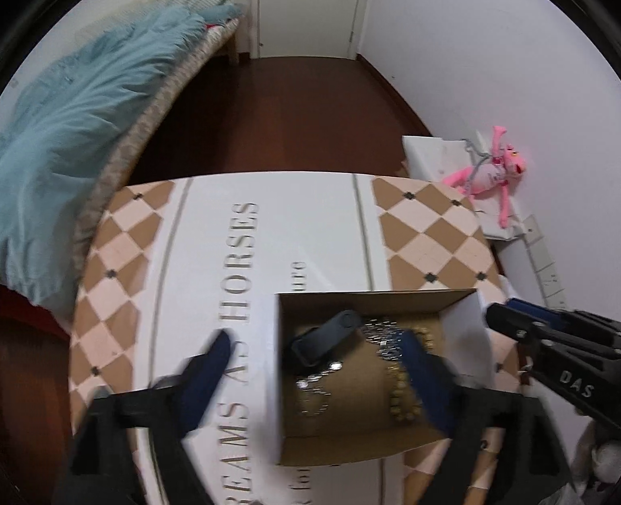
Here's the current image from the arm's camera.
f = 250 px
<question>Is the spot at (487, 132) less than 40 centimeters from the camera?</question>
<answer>No.</answer>
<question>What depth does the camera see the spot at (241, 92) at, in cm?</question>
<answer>It's 126.8 centimeters away.</answer>
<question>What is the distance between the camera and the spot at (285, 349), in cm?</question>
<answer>The spot at (285, 349) sits about 20.5 centimeters away.</answer>
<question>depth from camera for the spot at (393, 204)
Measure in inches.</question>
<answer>12.0 inches.</answer>
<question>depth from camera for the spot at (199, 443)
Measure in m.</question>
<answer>Looks like 0.160 meters.</answer>
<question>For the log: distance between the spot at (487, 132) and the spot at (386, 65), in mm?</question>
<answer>It comes to 1085 millimeters.</answer>
